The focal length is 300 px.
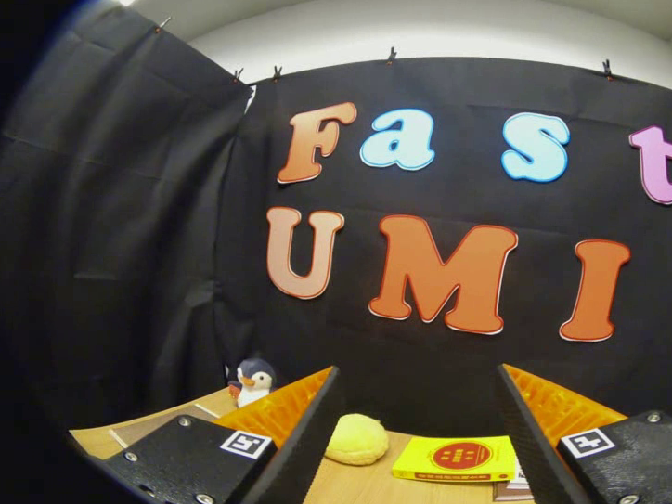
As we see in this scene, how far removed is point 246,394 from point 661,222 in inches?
48.92

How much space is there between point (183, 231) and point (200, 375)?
2.176 feet

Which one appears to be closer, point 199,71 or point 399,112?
point 399,112

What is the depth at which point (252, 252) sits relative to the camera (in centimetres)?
114.6

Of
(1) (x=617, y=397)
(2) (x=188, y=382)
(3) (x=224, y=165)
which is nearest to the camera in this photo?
(1) (x=617, y=397)

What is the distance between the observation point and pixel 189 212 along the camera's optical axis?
115.9 cm

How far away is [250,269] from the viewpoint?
1152mm

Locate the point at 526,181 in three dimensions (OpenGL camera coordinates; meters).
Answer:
(0.489, 0.218, -0.665)

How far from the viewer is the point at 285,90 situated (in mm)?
1206

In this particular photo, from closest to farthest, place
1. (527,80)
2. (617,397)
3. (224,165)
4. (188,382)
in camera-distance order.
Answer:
(617,397), (527,80), (188,382), (224,165)

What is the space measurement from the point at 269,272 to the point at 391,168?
583mm

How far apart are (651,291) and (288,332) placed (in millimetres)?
1132

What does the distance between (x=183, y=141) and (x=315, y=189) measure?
2.200 ft

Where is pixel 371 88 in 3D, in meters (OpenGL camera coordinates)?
(0.088, 0.680, -0.963)

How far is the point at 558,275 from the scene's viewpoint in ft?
1.985

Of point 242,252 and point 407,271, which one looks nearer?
point 407,271

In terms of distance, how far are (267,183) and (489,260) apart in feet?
2.816

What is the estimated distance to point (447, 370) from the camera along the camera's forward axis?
724mm

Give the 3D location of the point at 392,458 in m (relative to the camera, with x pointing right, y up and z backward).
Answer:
(0.088, -0.575, -0.574)

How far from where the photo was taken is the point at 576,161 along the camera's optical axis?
59.2 cm

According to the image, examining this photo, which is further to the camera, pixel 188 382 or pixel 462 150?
pixel 188 382

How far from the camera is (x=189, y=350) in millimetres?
1087

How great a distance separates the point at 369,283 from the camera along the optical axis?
0.865m
